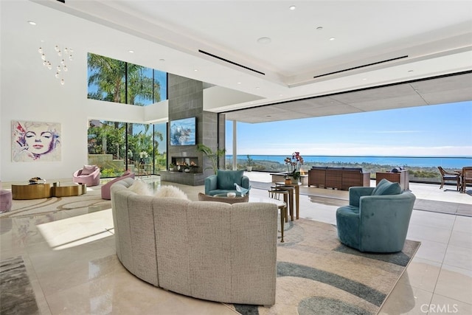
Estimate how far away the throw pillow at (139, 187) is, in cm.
285.3
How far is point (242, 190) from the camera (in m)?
5.047
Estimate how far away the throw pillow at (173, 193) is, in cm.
258.2
